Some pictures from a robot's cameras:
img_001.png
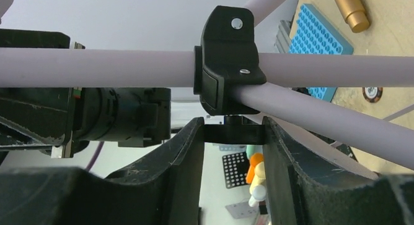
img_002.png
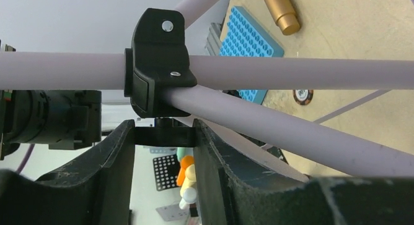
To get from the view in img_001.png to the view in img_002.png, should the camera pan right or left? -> Right.
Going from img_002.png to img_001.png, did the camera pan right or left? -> Left.
